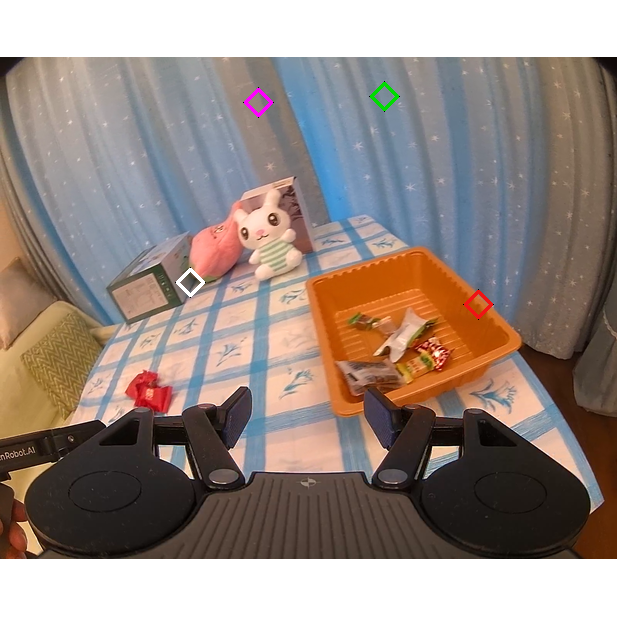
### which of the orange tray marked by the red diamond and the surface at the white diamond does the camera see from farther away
surface at the white diamond

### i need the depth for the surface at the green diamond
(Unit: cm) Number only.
58.8

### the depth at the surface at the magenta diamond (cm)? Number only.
60.2

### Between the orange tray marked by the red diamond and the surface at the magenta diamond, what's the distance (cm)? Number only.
72.7

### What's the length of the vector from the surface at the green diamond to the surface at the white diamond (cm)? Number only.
75.3

